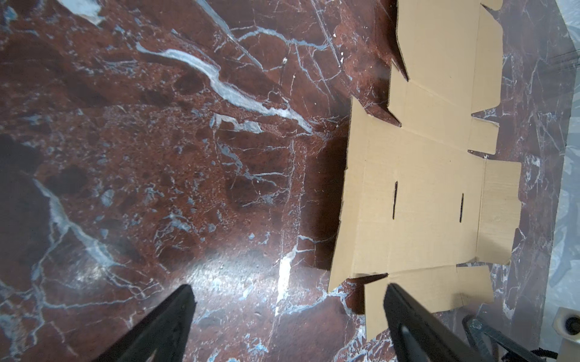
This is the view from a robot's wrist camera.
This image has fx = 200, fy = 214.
Question: Guess how far the spot at [270, 275] is from the lens. Answer in millimeters. A rough figure will do. Answer in JSON.
Answer: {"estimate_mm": 162}

Question: In this picture, how far from the camera is the spot at [405, 321], in millimeters? A rough figure will do. Answer in JSON.
Answer: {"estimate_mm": 78}

Question: Work out how far the spot at [270, 275] is from the spot at [405, 321]. Answer in millimeters. A rough figure will do. Answer in JSON.
Answer: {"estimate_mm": 105}

Question: What's the distance from my viewpoint to the spot at [475, 162], in millimeters? A rough figure will do. Answer in JSON.
Answer: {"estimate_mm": 299}

Question: Tell me: the spot at [396, 254] or the spot at [266, 210], which is nearer the camera? Answer in JSON.
Answer: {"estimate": "spot at [266, 210]"}

Question: How far is the spot at [400, 211] from me, looking through this camera, in millimeters? A rough figure will do. Answer in JSON.
Answer: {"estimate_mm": 226}

Question: What is the distance between the camera and the spot at [386, 164], in millimeters? A rough figure will do. Answer in JSON.
Answer: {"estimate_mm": 214}

